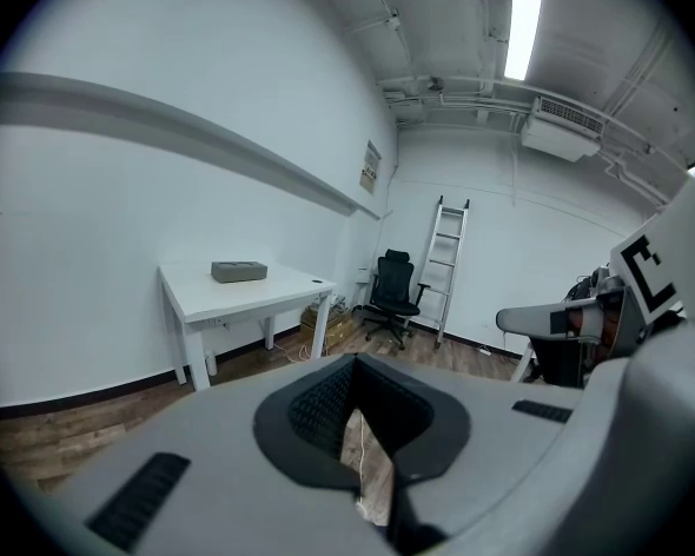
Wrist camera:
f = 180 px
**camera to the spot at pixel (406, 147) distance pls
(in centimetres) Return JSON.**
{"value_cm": 238.5}

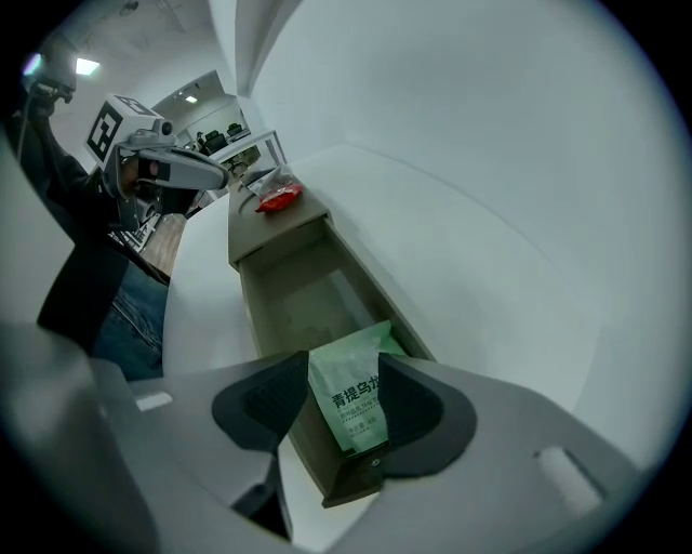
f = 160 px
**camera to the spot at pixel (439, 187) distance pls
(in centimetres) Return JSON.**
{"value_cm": 26.8}

